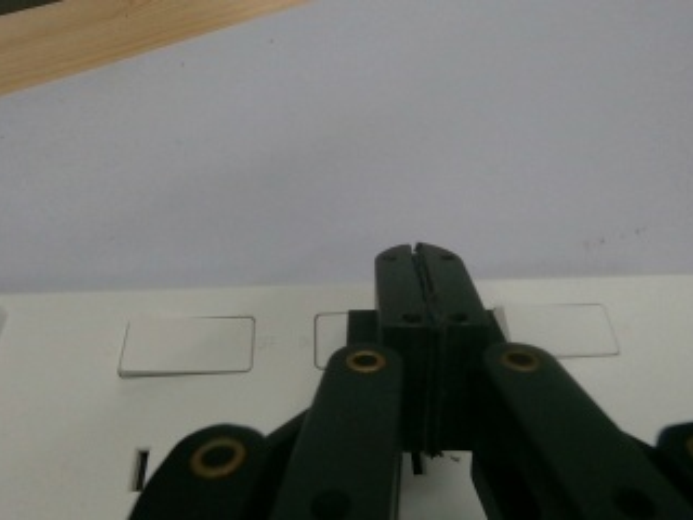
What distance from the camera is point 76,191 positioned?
0.550ft

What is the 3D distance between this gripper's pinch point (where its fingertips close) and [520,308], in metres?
0.030

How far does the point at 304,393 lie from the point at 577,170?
0.136 meters

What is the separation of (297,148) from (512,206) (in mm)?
82

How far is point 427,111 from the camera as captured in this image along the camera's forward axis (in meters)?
0.191

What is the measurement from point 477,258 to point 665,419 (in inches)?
2.73

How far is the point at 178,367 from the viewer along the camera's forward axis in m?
0.107

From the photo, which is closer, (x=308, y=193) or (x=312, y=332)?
(x=312, y=332)

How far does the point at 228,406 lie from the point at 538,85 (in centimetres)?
18.2

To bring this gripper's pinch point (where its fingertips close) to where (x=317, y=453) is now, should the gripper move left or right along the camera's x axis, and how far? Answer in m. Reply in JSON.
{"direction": "left", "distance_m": 0.018}

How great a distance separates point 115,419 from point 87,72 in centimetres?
16.0

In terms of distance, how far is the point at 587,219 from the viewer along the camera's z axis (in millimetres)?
163

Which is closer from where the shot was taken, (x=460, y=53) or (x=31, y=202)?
(x=31, y=202)

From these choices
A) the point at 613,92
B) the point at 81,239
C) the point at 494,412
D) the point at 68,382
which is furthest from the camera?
the point at 613,92

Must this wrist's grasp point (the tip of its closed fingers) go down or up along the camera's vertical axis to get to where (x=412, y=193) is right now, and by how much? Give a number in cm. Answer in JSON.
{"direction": "up", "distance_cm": 3.1}

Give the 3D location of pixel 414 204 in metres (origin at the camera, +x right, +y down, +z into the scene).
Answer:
(0.024, -0.020, 0.166)

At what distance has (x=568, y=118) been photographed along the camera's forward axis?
190 mm

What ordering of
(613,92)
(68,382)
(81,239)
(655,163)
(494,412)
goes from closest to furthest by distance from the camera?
(494,412)
(68,382)
(81,239)
(655,163)
(613,92)

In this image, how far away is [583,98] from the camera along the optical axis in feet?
0.646

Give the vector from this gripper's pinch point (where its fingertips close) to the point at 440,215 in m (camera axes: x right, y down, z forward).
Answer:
(0.019, -0.023, 0.051)

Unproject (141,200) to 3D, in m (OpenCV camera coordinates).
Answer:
(-0.071, -0.021, 0.166)

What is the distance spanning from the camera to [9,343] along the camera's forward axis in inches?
4.35

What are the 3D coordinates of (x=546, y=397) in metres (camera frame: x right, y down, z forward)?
(0.027, 0.018, 0.062)

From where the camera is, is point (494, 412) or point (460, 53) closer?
point (494, 412)

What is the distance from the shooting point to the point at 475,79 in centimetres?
20.2

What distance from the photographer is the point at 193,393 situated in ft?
0.345

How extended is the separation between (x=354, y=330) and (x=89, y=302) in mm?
70
